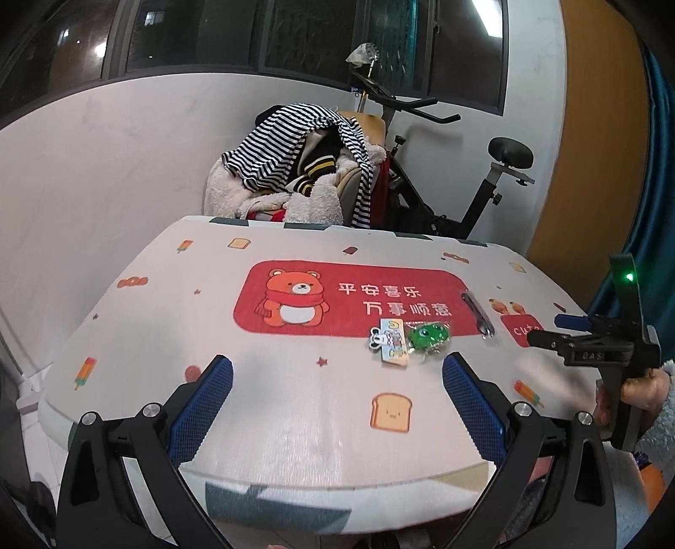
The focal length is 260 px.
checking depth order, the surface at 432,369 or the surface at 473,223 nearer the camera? surface at 432,369
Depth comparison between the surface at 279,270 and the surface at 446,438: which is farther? surface at 279,270
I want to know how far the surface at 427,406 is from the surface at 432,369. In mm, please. 54
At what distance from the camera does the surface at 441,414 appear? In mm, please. 226
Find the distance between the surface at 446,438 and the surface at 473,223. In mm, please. 1033
